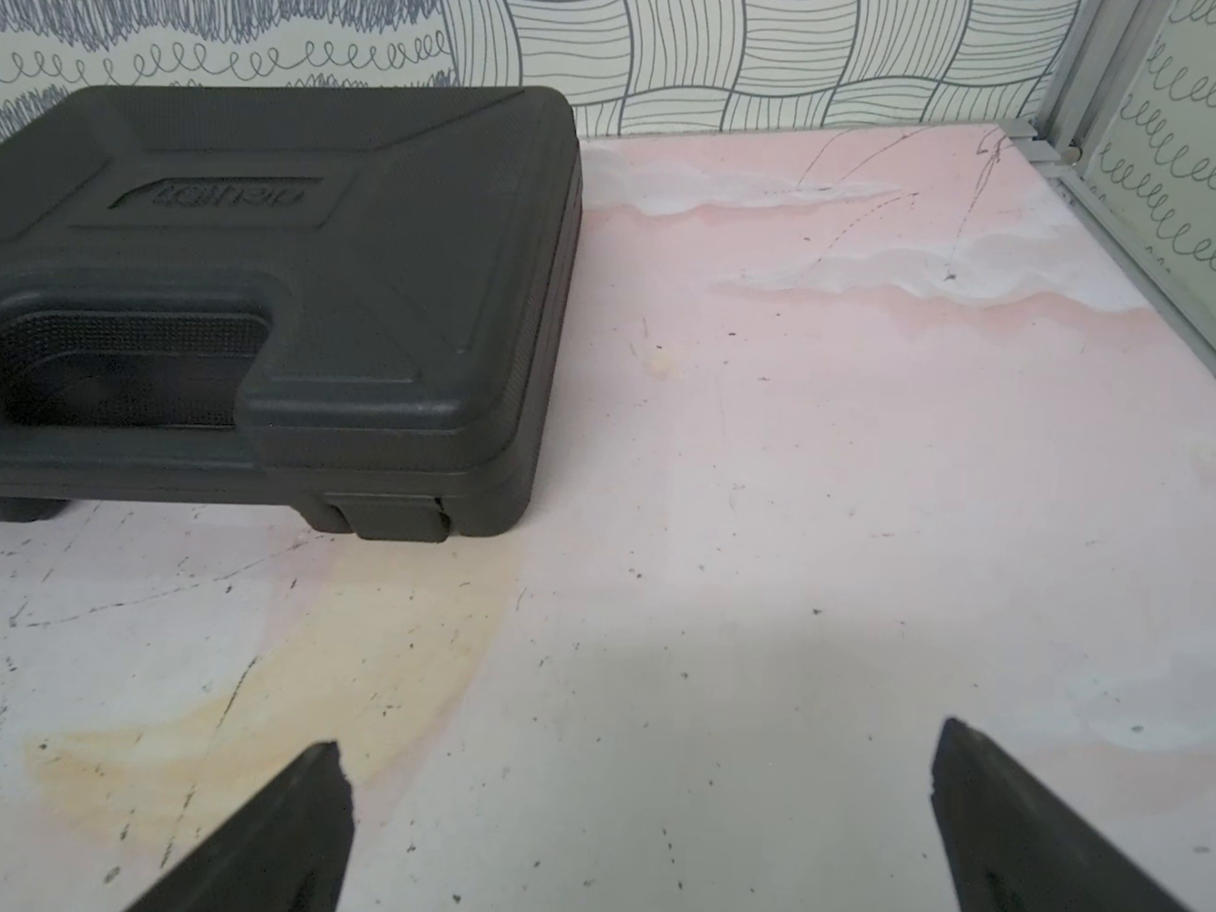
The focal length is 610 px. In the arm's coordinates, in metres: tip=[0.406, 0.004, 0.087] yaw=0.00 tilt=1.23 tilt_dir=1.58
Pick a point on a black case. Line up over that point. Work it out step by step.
Black case: at (178, 294)
Spot straight below the gripper: (642, 879)
Offset right in the image ≈ -0.142 m
Offset up in the image ≈ 0.126 m
Image right, in the arm's axes = (cos(yaw), sin(yaw)) = (cos(0.00), sin(0.00)) = (1.000, 0.000)
Image up, in the arm's axes = (-sin(yaw), cos(yaw)) = (0.000, 1.000)
Move = offset right × image right + offset up × image up = -0.142 × (1.000, 0.000) + 0.126 × (0.000, 1.000) = (-0.142, 0.126) m
Goal = tip + move = (0.406, 0.004) + (-0.142, 0.126) = (0.264, 0.130) m
Length of the move = √((-0.142)² + 0.126²) = 0.190 m
Lined up before the move (within 0.02 m)? 0.190 ≥ 0.02, so no
